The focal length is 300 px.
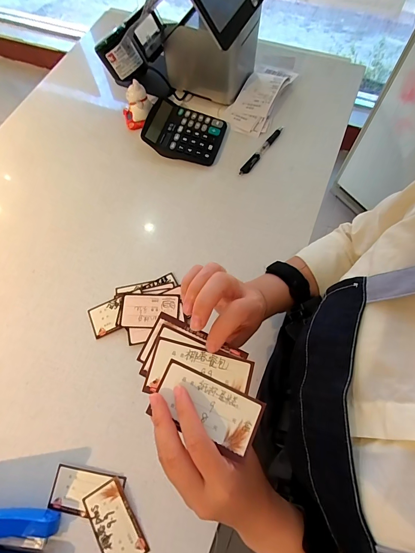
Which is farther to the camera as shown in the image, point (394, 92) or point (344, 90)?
point (394, 92)

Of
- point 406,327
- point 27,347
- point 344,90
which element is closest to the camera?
point 406,327

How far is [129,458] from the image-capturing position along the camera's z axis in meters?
0.386

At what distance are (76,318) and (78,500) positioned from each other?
236 mm

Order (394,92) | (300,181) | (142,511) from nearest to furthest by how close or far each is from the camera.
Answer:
(142,511)
(300,181)
(394,92)

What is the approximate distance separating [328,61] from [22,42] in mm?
2156

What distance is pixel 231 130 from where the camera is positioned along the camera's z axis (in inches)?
23.27

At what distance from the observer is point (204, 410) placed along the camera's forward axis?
0.817ft

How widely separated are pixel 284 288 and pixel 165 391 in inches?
7.22

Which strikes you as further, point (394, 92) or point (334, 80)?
point (394, 92)

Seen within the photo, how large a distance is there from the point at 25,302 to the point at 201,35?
54.1 cm

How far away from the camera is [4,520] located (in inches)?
13.47

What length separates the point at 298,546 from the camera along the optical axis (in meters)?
0.253

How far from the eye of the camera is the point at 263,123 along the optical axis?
589 millimetres

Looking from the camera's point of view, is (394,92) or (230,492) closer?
(230,492)

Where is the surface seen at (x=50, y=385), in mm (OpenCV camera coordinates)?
(-224, 155, 425)

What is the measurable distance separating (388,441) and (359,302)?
0.098 metres

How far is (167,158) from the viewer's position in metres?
0.567

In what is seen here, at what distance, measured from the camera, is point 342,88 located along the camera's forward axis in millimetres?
649

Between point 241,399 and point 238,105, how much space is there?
1.875ft

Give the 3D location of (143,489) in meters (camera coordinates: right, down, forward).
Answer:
(-0.080, 0.266, 0.372)

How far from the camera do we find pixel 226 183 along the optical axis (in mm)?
551

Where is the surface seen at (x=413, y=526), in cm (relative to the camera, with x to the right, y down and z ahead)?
(12.1, 14.7, 17.5)
